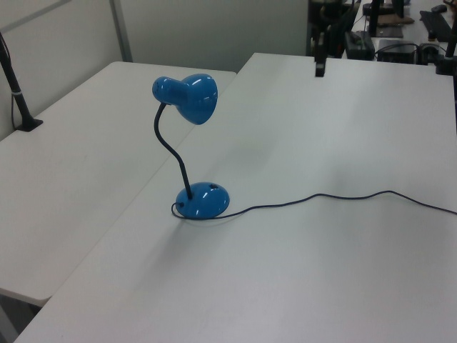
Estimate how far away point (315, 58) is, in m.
1.022
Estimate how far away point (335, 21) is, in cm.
98.5
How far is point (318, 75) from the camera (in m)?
1.069
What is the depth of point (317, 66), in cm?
105.0
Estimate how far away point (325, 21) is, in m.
0.980
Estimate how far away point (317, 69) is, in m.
1.055
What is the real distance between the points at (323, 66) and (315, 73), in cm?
2.6
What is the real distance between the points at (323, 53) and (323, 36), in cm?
3.9
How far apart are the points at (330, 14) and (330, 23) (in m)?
0.019
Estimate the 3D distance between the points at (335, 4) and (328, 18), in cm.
3.1
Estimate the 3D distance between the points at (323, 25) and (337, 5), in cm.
5.0
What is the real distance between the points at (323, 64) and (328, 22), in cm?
10.5
